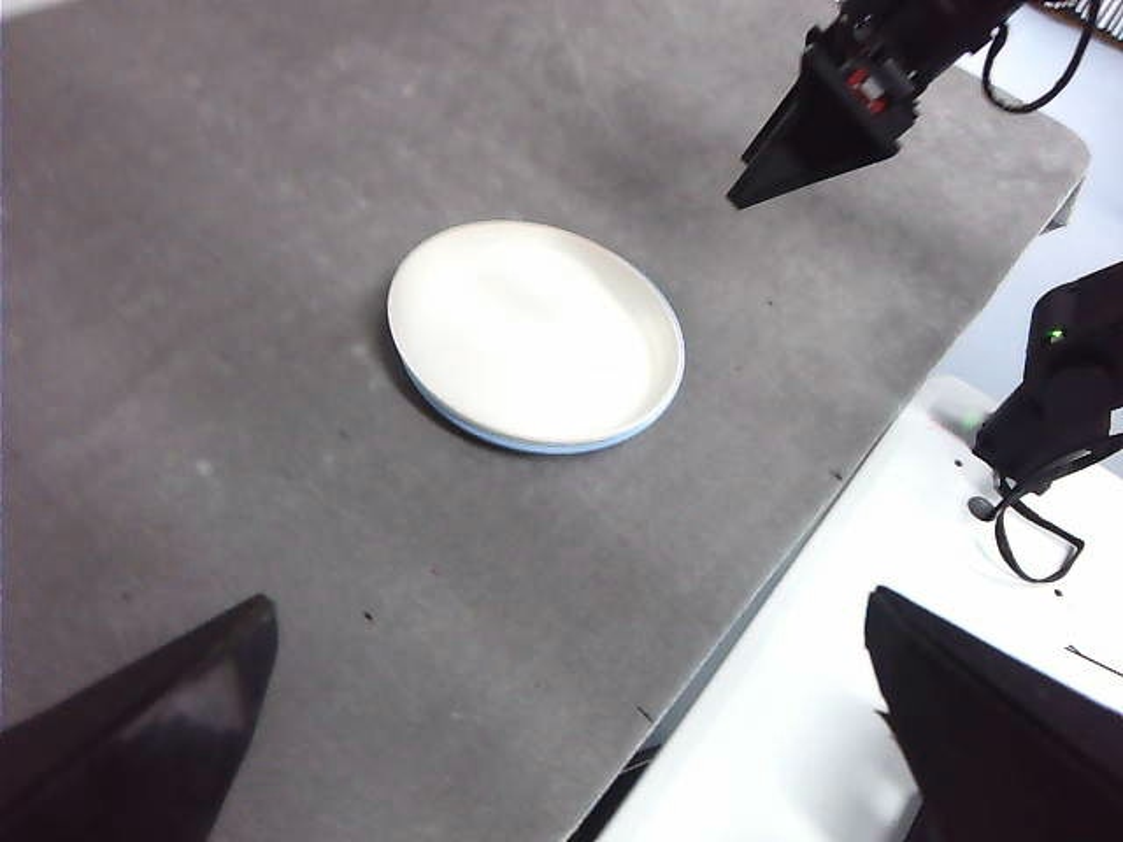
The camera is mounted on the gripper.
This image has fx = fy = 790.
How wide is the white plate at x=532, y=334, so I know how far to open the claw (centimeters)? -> 19.8
